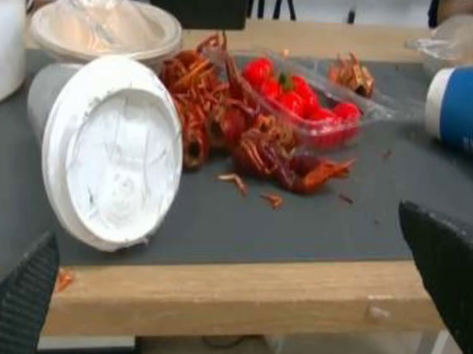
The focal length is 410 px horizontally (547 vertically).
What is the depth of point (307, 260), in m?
0.284
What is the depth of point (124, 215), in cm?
26.9
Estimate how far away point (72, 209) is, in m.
0.255
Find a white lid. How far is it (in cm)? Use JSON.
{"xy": [112, 139], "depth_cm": 27.3}
